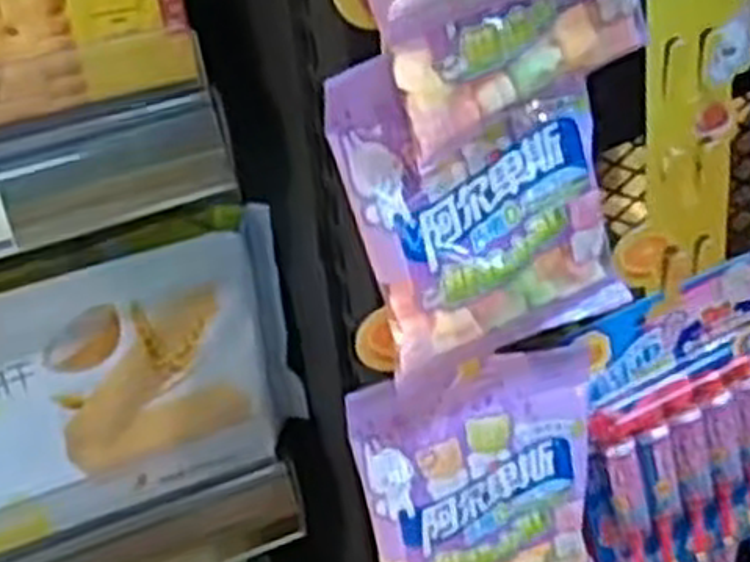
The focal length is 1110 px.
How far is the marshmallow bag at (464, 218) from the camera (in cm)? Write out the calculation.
Endpoints: (381, 56), (473, 353)
Actual span ~ 12.7 cm
Span in pixels = sqrt((473 - 381)**2 + (353 - 56)**2) = 311 px
Distance = focal length * actual span / span in pixels = 1110 * 12.7 / 311 = 45.3 cm
